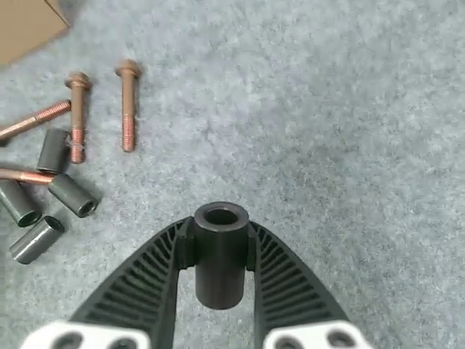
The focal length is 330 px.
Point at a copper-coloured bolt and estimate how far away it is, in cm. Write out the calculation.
Position in the image: (128, 69)
Opposite edges: (127, 59), (127, 151)
Span in pixels = 151 - 59 = 92 px
Physical span ≈ 7.6 cm
Distance from the camera = focal length × physical span / span in pixels = 330 × 7.6 / 92 = 27.3 cm
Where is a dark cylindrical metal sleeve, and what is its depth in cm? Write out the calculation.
Position in the image: (220, 270)
Opposite edges: (221, 202), (221, 308)
Span in pixels = 308 - 202 = 106 px
Physical span ≈ 4.3 cm
Distance from the camera = focal length × physical span / span in pixels = 330 × 4.3 / 106 = 13.4 cm
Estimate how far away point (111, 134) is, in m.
0.270
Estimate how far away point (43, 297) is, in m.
0.241
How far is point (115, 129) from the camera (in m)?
0.270
